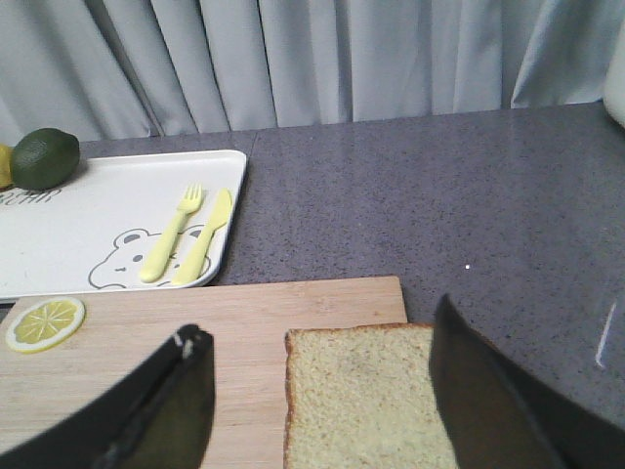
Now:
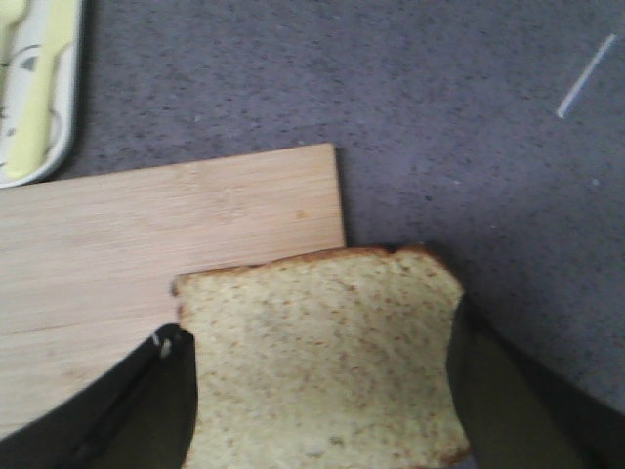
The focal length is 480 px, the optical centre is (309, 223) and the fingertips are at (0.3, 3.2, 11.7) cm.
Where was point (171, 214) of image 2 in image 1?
[283, 308]
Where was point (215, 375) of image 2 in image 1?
[313, 391]
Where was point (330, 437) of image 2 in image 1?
[404, 440]
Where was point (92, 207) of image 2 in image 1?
[228, 301]
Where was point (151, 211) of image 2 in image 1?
[270, 305]
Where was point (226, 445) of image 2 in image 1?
[320, 437]
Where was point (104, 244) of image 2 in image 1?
[235, 322]
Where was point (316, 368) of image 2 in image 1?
[391, 393]
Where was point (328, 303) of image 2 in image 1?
[399, 353]
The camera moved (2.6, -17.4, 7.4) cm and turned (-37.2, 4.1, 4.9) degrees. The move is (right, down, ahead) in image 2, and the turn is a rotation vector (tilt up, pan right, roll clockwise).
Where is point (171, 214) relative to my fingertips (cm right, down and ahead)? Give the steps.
Match in image 1: (283, 308)
Lens distortion: small
Without the rotation = (283, 308) rotated by (37.2, -4.1, -4.9) degrees = (236, -19)
Shift in y = -19 − 214 = -233 px
Pixels from centre = -19 − 223 = -242 px
Depth = (focal length × move down − pixels from centre × move ahead) ÷ shift = (480 × (-17.4) − (-242) × 7.4) ÷ (-233) = (-8352 − (-1790.8)) ÷ (-233) = -6561.2 ÷ (-233) = 28.2 cm
Right of the camera = (x − centre x) × depth ÷ focal length = (171 − 309) × 28.2 ÷ 480 = -8.1 cm
Down from the camera = (y − centre y) × depth ÷ focal length = (214 − 223) × 28.2 ÷ 480 = -0.5 cm
From the fingertips = (right, down, depth) − fingertips = (-8.1, -0.5, 28.2) − (0.3, 3.2, 11.7) = (-8.4, -3.7, 16.5) cm
Is that point where the fingertips would close? no
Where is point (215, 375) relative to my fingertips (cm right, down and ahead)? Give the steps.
Match in image 1: (313, 391)
Lens distortion: small
Without the rotation = (313, 391) rotated by (37.2, -4.1, -4.9) degrees = (278, 69)
Shift in y = 69 − 375 = -306 px
Pixels from centre = 69 − 223 = -154 px
Depth = (focal length × move down − pixels from centre × move ahead) ÷ shift = (480 × (-17.4) − (-154) × 7.4) ÷ (-306) = (-8352 − (-1139.6)) ÷ (-306) = -7212.4 ÷ (-306) = 23.6 cm
Right of the camera = (x − centre x) × depth ÷ focal length = (215 − 309) × 23.6 ÷ 480 = -4.6 cm
Down from the camera = (y − centre y) × depth ÷ focal length = (375 − 223) × 23.6 ÷ 480 = 7.5 cm
From the fingertips = (right, down, depth) − fingertips = (-4.6, 7.5, 23.6) − (0.3, 3.2, 11.7) = (-4.9, 4.3, 11.9) cm
Is that point where the fingertips would close? no
